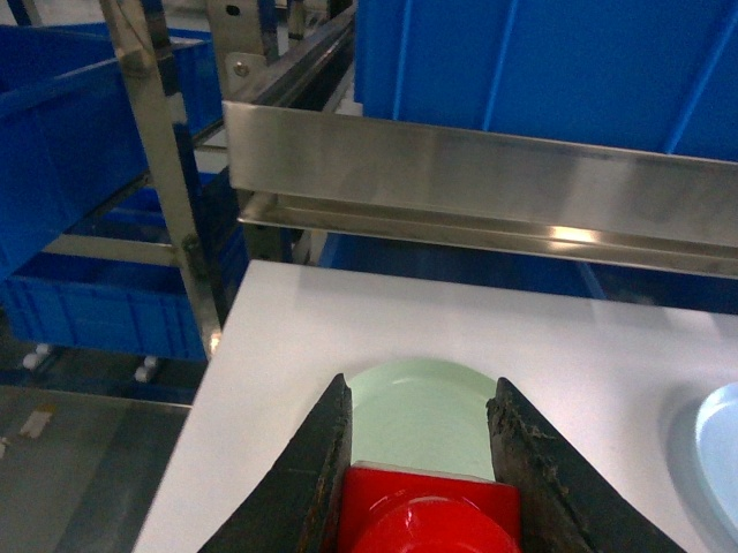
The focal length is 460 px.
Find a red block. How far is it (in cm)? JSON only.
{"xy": [429, 513], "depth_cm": 6.9}
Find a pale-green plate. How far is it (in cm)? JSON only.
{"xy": [421, 426], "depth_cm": 37.4}
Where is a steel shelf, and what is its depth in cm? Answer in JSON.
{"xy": [484, 174], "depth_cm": 35.5}
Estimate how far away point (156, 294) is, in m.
0.838
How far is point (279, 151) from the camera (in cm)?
35.9
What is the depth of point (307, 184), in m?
0.377
